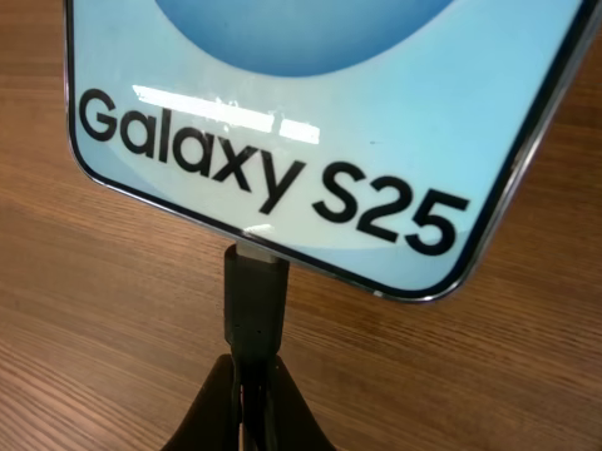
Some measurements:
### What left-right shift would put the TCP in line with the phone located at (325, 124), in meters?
About 0.010m to the right, I think.

